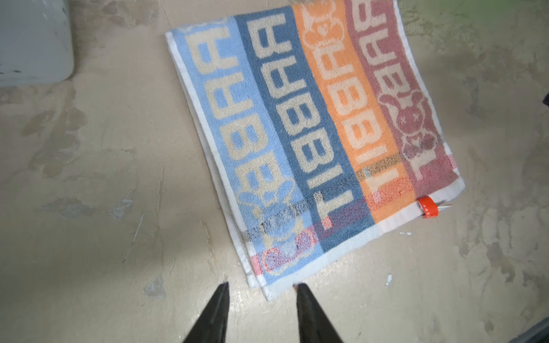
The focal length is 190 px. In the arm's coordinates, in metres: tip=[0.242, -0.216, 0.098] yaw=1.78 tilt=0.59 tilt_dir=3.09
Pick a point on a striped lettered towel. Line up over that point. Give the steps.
Striped lettered towel: at (326, 149)
Going straight down, the gripper lands at: (246, 235)
Offset right in the image ≈ 0.084 m
Offset up in the image ≈ 0.077 m
Image right, in the arm's axes = (cos(yaw), sin(yaw)) = (cos(1.78), sin(1.78)) = (-0.208, 0.978)
Image up, in the arm's axes = (-sin(yaw), cos(yaw)) = (-0.978, -0.208)
Move = offset right × image right + offset up × image up = 0.084 × (-0.208, 0.978) + 0.077 × (-0.978, -0.208) = (-0.093, 0.066) m
Target = tip + move = (0.242, -0.216) + (-0.093, 0.066) = (0.149, -0.150) m
Distance to move = √((-0.093)² + 0.066²) = 0.114 m
Lined up already (within 0.02 m)? 0.114 ≥ 0.02, so no
